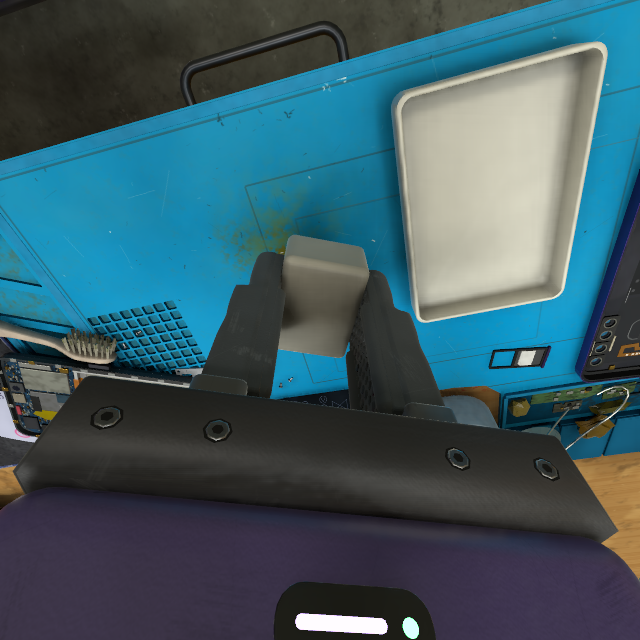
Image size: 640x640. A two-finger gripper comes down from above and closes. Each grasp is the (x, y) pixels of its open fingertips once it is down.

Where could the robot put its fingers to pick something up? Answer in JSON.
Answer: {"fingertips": [[354, 247], [459, 181]]}

